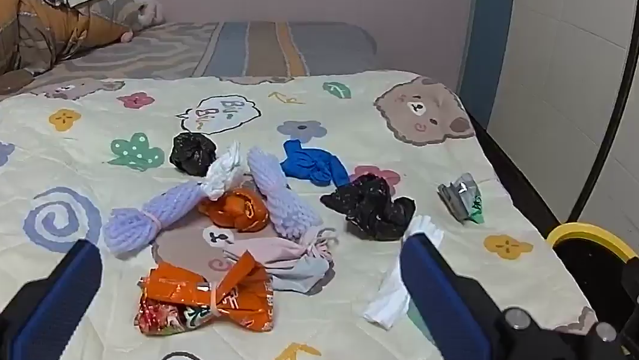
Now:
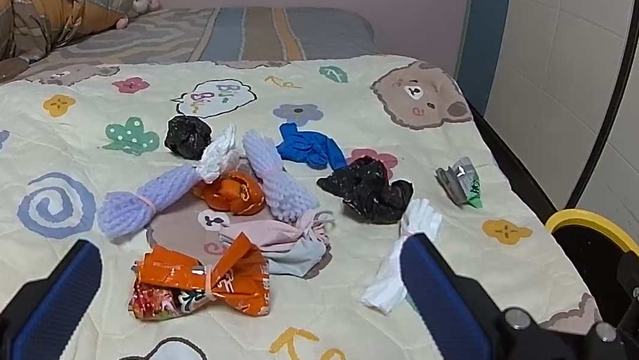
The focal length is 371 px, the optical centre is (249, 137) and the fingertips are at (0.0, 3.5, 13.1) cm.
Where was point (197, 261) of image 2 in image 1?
[202, 278]
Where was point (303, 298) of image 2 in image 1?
[306, 313]
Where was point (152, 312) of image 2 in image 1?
[157, 327]
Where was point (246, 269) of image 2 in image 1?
[250, 286]
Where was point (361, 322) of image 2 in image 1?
[363, 336]
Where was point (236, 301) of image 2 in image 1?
[241, 317]
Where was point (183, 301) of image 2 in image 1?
[189, 316]
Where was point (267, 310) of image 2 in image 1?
[270, 325]
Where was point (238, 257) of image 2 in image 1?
[242, 275]
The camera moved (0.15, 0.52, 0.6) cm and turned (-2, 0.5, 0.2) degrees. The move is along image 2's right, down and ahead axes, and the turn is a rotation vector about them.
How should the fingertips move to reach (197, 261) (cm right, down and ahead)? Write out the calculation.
In image 1: (202, 278)
Lens distortion: small
With the camera's turn undone = (202, 278) rotated by (2, -0.5, -0.2) degrees = (200, 264)
Parallax in x = 200 - 197 = 3 px, too small to triangulate
Depth ≈ 30.2 cm
Right of the camera ≈ -4.4 cm
Down from the camera ≈ 10.6 cm
Offset = (right, down, depth) - fingertips = (-4.4, 10.6, 30.2) - (0.0, 3.5, 13.1) = (-4.4, 7.1, 17.1) cm
Between the fingers? no
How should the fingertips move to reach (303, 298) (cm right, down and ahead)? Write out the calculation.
In image 1: (306, 313)
Lens distortion: too large to triangulate
Depth ≈ 30.4 cm
Right of the camera ≈ 4.8 cm
Down from the camera ≈ 14.2 cm
Offset = (right, down, depth) - fingertips = (4.8, 14.2, 30.4) - (0.0, 3.5, 13.1) = (4.8, 10.7, 17.3) cm
Between the fingers? no
